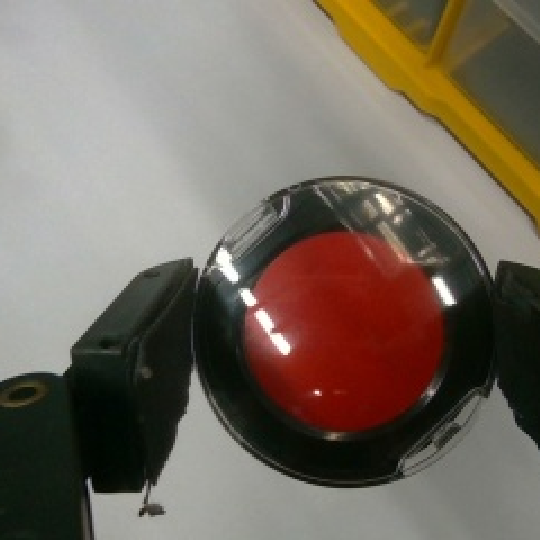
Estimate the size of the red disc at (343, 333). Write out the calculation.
True span ≈ 3.5 cm
Edges: (336, 232), (351, 431)
Span in pixels = √((351 - 336)² + (431 - 232)²) = 200 px
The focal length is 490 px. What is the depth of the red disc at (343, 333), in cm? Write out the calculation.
Depth = focal length · true span / span in pixels = 490 · 3.5 / 200 = 8.6 cm
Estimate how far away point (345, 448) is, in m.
0.085
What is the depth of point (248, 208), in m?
0.266
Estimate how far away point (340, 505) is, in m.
0.226
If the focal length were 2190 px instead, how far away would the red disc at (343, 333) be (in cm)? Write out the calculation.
Depth = focal length · true span / span in pixels = 2190 · 3.5 / 200 = 38.3 cm
